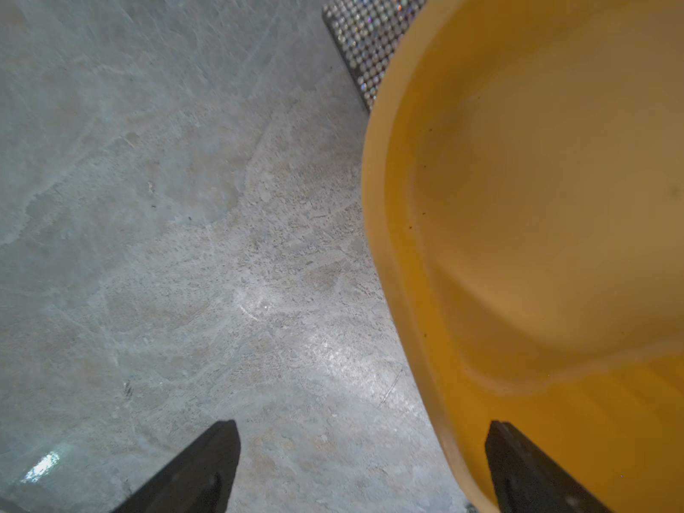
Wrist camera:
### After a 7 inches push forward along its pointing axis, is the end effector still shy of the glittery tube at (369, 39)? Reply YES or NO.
NO

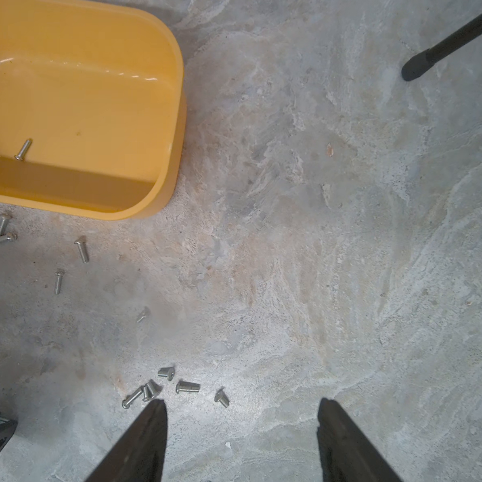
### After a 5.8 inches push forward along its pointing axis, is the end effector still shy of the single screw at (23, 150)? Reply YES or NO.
YES

